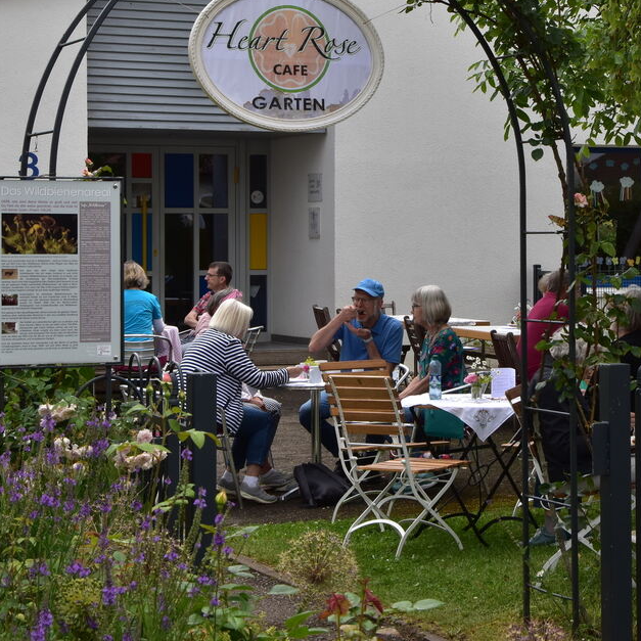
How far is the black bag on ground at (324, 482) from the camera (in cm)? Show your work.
Edge pixels: (296, 483), (348, 483)
True size ≈ 33.1 cm
Size in the image = 348 − 296 = 52 px
Focal length ≈ 1350 px
Distance from the camera = focal length × true size / size in the image = 1350 × 33.1 / 52 = 859.3 cm
